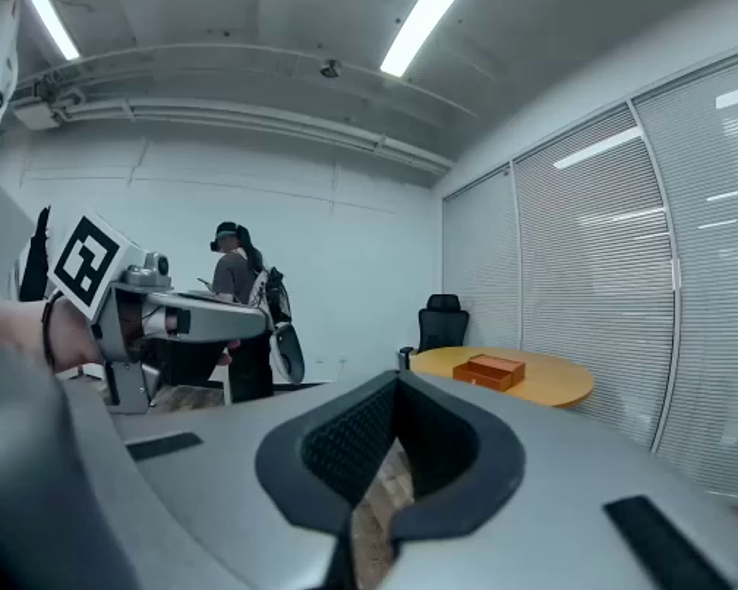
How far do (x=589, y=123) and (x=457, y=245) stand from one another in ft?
5.681

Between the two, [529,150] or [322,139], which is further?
[322,139]

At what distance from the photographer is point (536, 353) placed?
1.260 meters

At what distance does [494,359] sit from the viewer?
0.998 metres

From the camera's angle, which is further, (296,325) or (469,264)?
(296,325)

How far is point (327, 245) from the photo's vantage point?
247.3 centimetres

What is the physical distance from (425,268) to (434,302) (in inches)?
26.09

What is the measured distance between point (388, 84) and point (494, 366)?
2992 mm

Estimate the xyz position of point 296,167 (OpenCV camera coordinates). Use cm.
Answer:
(-89.8, -146.4, 233.5)

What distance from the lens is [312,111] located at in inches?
83.05

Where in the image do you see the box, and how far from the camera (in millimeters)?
(488,369), 926 millimeters

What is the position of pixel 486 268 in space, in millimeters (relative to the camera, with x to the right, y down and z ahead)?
(1115, -234, 1898)

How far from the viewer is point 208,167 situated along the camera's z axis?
6.776 ft

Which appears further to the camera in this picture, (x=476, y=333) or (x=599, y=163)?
(x=476, y=333)

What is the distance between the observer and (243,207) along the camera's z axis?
7.267 feet

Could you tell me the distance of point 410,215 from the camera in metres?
2.724

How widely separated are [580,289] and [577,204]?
59.4cm

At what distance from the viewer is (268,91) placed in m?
1.929

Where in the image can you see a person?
(237, 284)
